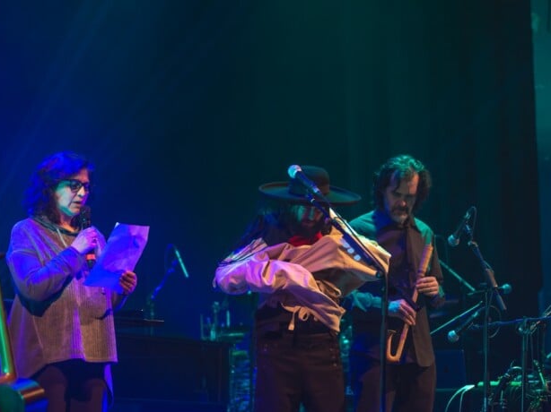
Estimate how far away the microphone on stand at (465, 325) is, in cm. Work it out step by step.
Edge pixels: (446, 337), (484, 308)
True size ≈ 28.2 cm
Size in the image = sqrt((484 - 446)^2 + (337 - 308)^2) = 48 px
Focal length ≈ 830 px
Depth = focal length * true size / size in the image = 830 * 28.2 / 48 = 487.6 cm
